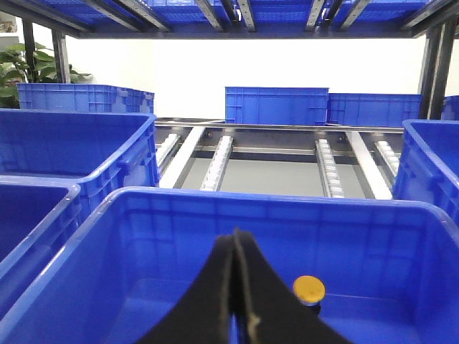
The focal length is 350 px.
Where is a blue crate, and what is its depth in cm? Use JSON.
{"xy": [251, 105], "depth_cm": 147.8}
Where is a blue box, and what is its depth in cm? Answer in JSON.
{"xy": [101, 152], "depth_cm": 83.0}
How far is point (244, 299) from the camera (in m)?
0.080
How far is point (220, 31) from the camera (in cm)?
194.6
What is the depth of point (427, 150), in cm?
60.1
